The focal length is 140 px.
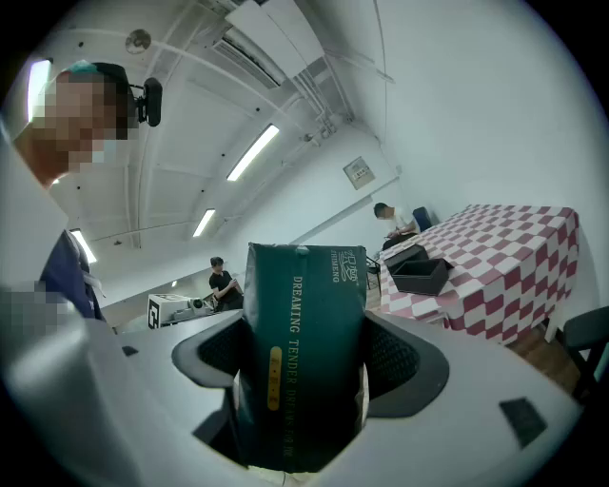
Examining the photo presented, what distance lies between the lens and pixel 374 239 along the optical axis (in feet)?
9.414

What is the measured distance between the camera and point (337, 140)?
2.653 meters

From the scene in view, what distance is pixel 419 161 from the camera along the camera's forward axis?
1371 millimetres

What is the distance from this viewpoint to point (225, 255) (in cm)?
498.6

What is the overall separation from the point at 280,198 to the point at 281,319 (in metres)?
3.677

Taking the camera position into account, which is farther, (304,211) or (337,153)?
(304,211)

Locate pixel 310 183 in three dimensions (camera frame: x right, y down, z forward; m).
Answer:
(0.154, -1.336, 3.118)

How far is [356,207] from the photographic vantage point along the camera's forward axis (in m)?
2.879

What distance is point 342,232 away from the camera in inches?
123.27

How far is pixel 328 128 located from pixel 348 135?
44.0 centimetres

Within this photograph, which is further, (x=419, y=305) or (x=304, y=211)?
(x=304, y=211)

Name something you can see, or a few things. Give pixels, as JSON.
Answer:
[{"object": "dark green packet", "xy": [301, 323]}]

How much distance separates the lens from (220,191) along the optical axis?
10.010ft

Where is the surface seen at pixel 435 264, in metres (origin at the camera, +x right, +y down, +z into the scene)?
(0.547, 0.096, 0.473)

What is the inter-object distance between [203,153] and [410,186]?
12.323 ft

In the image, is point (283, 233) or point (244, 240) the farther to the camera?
point (244, 240)

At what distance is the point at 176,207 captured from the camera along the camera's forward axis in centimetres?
262.4

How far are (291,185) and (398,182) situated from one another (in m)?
2.324
